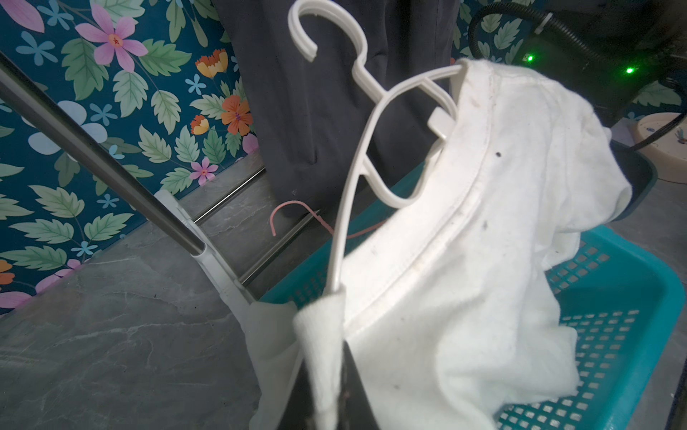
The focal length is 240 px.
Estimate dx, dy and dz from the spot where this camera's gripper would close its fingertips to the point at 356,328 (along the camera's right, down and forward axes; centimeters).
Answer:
(1.0, -0.6, 0.7)

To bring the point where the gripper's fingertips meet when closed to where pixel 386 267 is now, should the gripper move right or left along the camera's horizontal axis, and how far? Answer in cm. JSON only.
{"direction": "right", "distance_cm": 2.5}

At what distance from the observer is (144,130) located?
1.402 feet

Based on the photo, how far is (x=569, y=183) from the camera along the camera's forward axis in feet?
0.652

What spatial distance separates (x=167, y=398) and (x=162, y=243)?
247 millimetres

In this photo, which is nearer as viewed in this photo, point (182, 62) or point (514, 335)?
point (514, 335)

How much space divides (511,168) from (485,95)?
50 millimetres

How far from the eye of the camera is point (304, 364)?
0.246ft

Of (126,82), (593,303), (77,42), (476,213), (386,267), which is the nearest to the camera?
(386,267)

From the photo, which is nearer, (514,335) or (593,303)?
(514,335)

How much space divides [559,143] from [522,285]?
12.8cm

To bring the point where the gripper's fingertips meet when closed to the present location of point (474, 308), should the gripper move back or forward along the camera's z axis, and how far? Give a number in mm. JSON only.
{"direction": "forward", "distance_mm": 20}

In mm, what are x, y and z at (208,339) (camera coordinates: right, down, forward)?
(-176, 165, 344)

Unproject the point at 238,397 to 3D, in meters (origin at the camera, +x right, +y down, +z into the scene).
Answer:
(-0.117, 0.213, 0.301)

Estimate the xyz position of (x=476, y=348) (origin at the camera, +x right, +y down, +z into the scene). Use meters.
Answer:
(0.068, 0.058, 0.112)

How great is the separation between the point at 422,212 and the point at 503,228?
0.175ft

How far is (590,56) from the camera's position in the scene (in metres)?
0.239

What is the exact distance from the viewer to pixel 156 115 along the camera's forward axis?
16.89 inches

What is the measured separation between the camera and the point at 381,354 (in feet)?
0.340

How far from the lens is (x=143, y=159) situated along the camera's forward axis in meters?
0.448

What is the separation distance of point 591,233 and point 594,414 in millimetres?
175

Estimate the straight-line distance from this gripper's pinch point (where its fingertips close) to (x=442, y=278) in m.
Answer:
0.062

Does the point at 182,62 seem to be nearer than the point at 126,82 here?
No

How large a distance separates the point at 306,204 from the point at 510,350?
337 mm

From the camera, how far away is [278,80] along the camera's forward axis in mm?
343

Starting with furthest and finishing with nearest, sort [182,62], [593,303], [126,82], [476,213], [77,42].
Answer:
[182,62]
[126,82]
[77,42]
[593,303]
[476,213]

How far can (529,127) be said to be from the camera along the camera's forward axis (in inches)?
6.45
